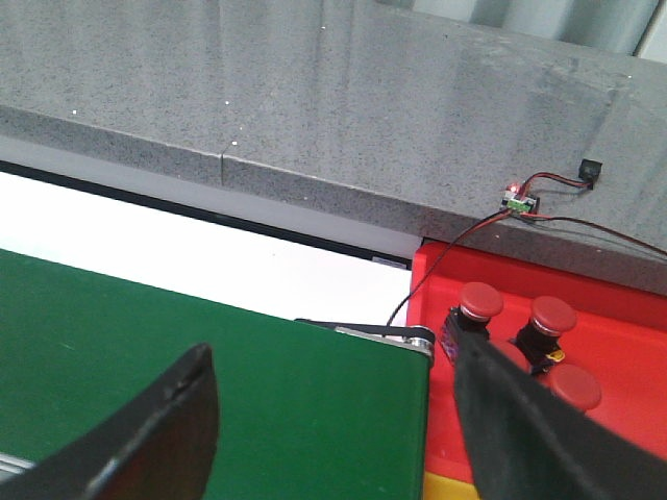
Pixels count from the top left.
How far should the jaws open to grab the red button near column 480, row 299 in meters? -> 0.035
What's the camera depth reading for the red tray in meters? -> 0.523
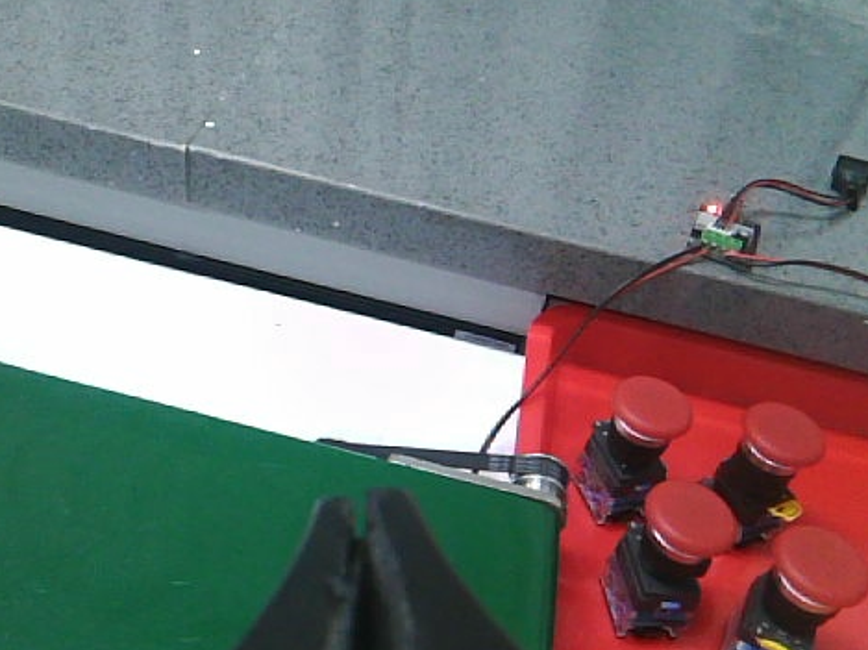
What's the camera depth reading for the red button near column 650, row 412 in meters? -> 0.427
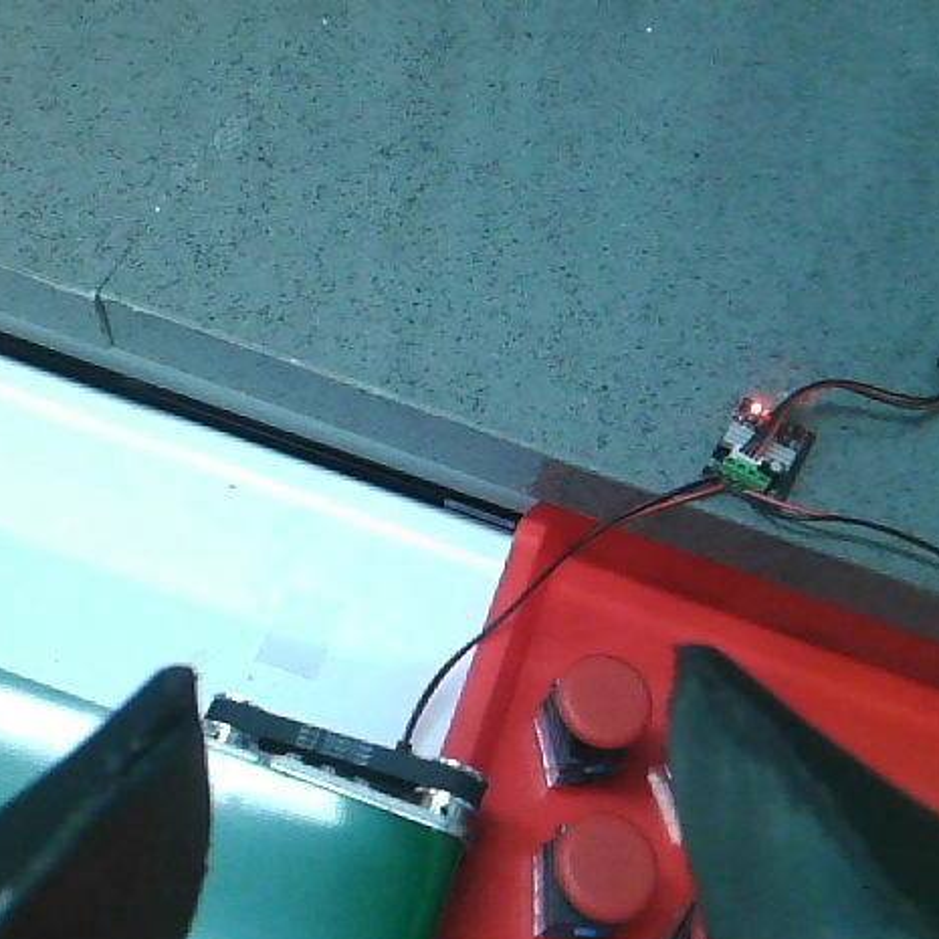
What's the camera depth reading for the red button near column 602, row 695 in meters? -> 0.392
